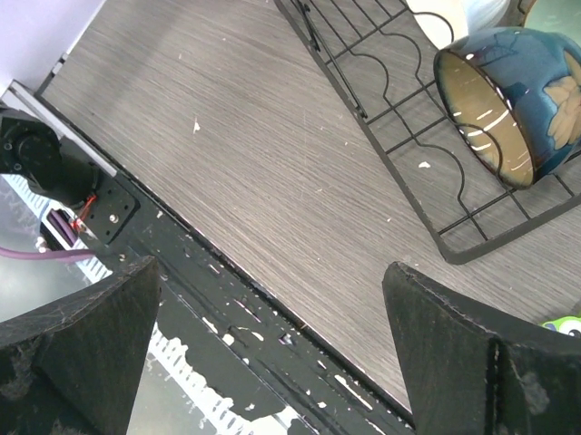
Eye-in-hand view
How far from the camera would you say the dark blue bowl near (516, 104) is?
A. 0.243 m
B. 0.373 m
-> A.
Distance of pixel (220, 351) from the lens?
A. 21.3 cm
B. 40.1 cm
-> B.
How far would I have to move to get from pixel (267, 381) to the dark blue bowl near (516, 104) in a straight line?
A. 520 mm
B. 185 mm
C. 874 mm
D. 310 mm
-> D.
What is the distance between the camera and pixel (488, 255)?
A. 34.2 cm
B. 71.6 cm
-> A.
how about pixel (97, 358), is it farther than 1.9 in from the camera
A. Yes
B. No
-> A.
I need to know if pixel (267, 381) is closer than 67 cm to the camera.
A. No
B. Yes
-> B.
